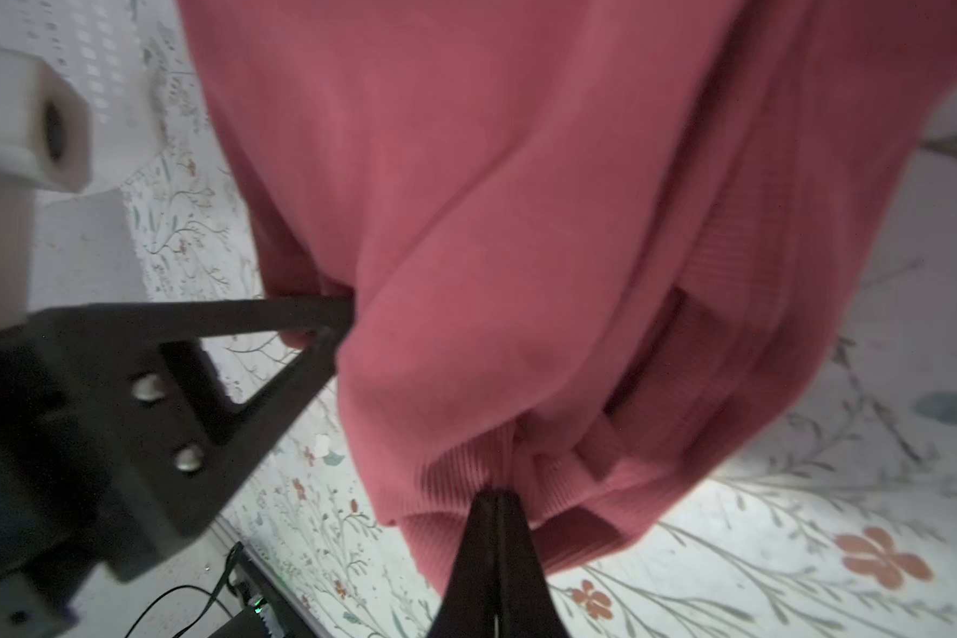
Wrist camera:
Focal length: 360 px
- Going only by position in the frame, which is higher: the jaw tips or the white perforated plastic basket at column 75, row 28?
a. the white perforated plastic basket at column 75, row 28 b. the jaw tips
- a.
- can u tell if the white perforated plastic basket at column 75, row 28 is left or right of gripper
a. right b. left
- b.
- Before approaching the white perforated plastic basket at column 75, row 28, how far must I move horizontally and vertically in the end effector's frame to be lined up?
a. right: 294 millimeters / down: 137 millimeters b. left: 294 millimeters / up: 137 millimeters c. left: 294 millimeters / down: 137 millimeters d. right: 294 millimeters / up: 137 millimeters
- b.
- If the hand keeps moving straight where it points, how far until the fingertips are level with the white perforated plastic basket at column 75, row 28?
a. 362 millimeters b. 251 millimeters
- b.
